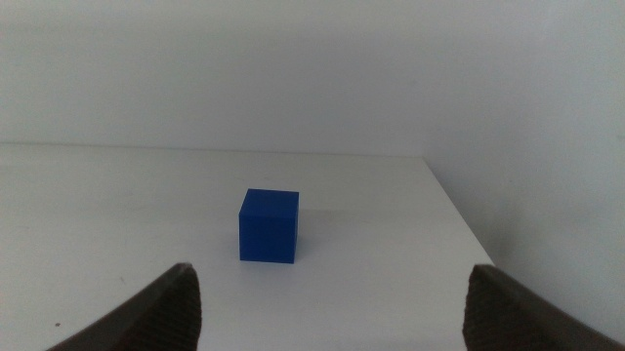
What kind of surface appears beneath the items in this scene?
A plain, whitish flat surface

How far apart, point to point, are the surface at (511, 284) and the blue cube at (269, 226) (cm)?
About 31 cm

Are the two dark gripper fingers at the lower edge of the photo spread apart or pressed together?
Spread apart

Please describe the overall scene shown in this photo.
A single solid blue block rests on a plain, pale surface bordered by light walls at the back and on the right. Two dark, blurry gripper fingers are visible at the lower left and lower right. The rest of the surface is nearly bare, apart from a few tiny specks on the left.

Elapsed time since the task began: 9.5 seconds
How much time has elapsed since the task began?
The elapsed time since the task began is 9.5 seconds.

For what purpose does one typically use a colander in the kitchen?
A colander is typically used to drain liquid from foods such as pasta or washed vegetables.

